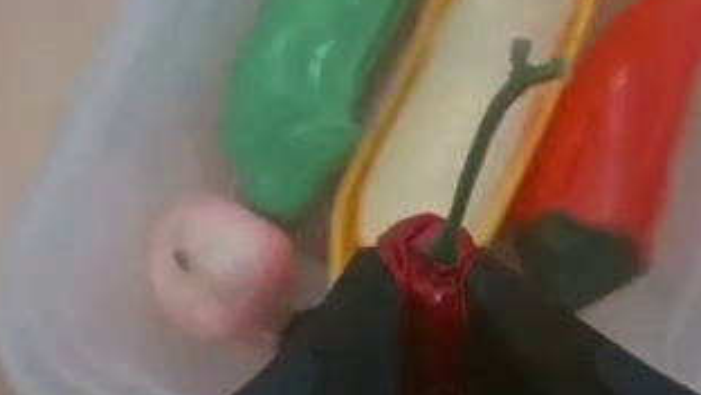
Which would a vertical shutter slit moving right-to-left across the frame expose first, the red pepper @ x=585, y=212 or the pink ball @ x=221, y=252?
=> the red pepper
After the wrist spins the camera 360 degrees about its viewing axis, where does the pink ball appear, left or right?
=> left
